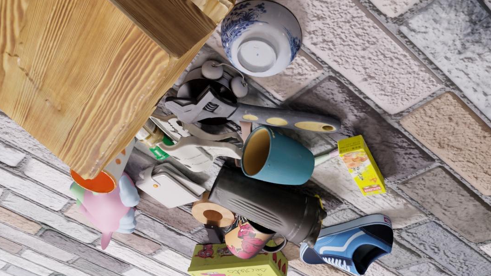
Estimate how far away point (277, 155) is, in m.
0.670
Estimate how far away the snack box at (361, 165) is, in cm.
70.9
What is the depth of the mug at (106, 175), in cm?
76.2
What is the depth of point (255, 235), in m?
0.837
